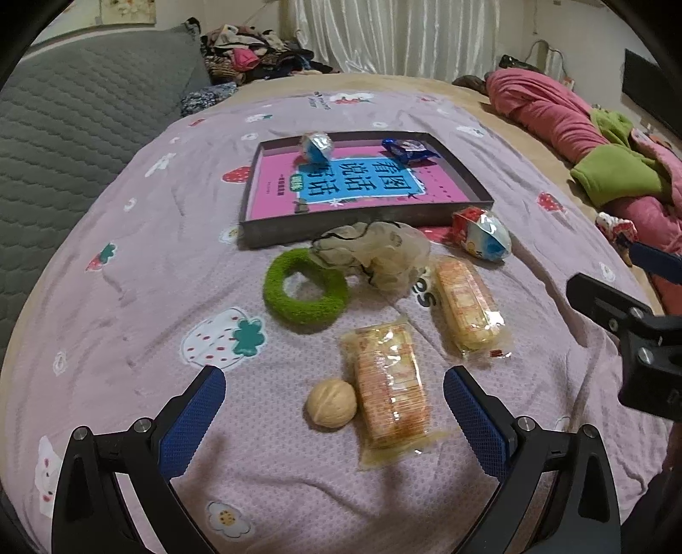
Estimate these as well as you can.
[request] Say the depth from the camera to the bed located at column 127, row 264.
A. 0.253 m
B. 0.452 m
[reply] A
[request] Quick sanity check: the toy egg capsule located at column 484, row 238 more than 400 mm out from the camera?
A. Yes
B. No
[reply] B
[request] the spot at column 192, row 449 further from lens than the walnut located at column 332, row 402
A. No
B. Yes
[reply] A
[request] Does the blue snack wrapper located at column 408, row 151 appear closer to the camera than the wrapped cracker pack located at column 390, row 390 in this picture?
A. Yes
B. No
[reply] B
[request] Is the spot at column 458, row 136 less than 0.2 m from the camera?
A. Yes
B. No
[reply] B
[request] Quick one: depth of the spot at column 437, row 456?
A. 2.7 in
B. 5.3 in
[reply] B
